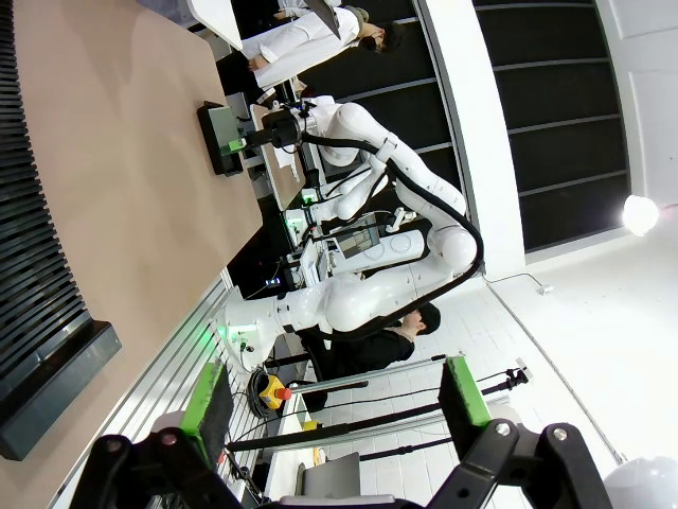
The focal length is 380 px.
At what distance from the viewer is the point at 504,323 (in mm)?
3946

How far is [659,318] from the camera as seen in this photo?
2955 mm

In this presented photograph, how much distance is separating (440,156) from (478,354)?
2.522 metres

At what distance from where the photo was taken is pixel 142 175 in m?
0.533

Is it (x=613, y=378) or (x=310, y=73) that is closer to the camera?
(x=613, y=378)

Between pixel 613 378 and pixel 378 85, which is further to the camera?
pixel 378 85

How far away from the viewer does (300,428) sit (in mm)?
1280

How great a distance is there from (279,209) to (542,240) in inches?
170.42

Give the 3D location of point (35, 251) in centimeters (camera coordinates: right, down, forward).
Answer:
(-27.5, -0.8, 27.2)

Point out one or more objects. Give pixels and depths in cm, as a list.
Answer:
- round ceiling lamp (641, 215): 230.7 cm

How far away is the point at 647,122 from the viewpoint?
373.5cm

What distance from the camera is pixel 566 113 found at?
14.022 feet

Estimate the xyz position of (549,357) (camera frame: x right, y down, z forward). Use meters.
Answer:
(1.958, 0.906, 3.123)

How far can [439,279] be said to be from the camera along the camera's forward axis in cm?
92.3

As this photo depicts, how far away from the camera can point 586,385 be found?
104.72 inches

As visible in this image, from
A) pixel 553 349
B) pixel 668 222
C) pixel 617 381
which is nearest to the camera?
pixel 617 381

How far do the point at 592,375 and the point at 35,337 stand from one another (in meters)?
3.624

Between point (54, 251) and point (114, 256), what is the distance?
0.131 metres
